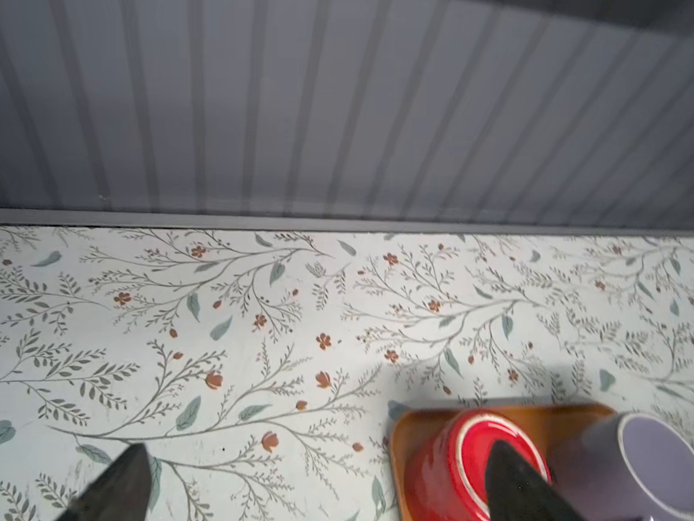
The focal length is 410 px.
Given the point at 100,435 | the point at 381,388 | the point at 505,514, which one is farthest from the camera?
the point at 381,388

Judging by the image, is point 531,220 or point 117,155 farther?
point 531,220

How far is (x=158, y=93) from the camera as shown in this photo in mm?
395

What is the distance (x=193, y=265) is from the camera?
456mm

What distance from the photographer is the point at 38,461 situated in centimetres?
31.9

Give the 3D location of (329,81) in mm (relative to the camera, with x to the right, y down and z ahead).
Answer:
(-20, -176, 422)

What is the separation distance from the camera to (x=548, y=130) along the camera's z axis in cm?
53.0

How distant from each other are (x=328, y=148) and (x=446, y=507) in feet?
1.16

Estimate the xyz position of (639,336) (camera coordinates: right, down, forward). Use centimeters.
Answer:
(36.7, 8.7, 56.0)

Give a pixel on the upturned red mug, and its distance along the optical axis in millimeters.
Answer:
(435, 488), 329 millimeters

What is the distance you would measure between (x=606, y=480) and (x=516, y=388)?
118 mm

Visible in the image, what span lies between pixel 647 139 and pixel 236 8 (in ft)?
1.79

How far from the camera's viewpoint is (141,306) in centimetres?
41.4

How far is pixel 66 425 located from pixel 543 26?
1.844 ft

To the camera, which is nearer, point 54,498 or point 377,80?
point 54,498

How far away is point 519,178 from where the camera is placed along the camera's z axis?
1.931ft

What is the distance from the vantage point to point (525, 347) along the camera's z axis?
505mm

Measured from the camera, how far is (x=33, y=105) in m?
0.38
